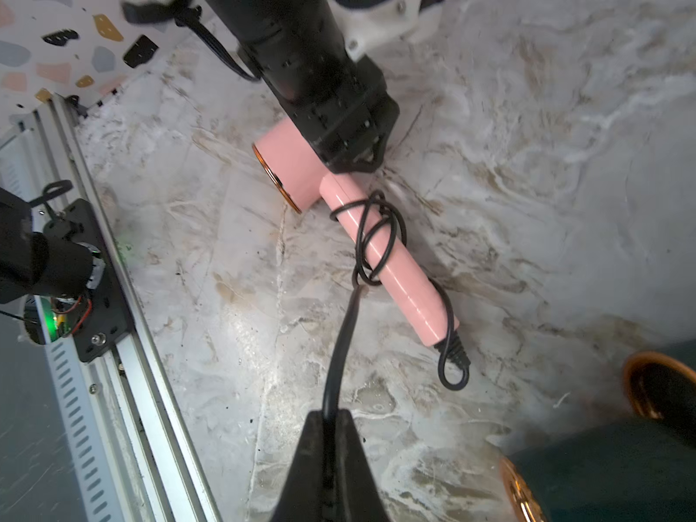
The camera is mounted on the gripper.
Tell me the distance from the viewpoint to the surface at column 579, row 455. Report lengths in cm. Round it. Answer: 20 cm
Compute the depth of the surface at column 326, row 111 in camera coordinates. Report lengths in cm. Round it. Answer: 20 cm
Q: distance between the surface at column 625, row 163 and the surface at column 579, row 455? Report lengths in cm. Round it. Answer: 25 cm
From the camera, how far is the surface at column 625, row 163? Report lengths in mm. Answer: 291 mm
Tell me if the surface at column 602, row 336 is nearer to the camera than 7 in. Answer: No
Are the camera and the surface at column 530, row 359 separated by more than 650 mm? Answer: No
